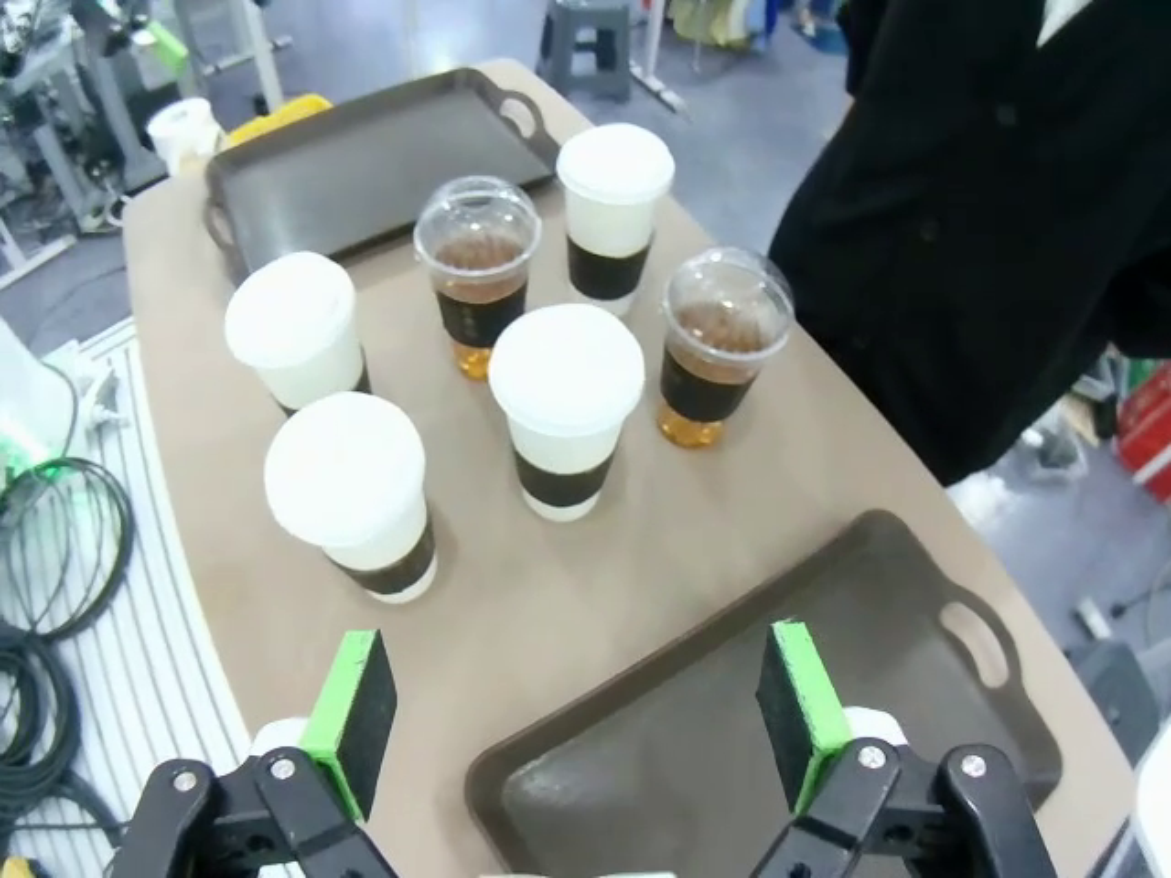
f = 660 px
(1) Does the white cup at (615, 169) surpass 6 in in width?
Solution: no
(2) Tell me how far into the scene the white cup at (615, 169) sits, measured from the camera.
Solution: roughly 0.469 m
